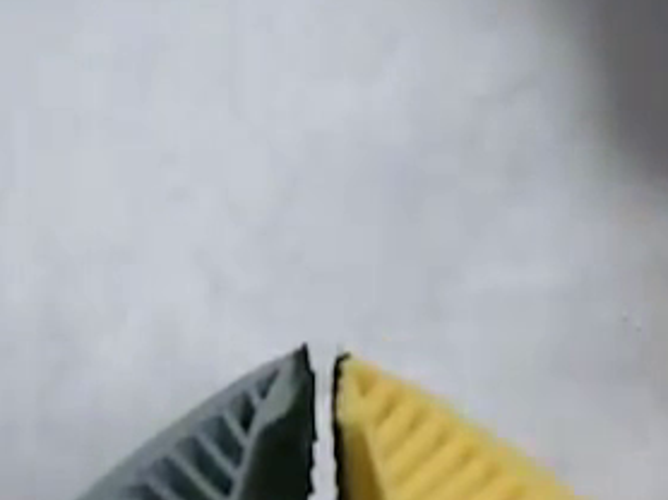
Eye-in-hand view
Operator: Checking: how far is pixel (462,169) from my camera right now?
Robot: 20.5 centimetres.
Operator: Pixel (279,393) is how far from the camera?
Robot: 12.4 centimetres.
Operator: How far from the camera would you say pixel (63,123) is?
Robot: 23.8 centimetres.
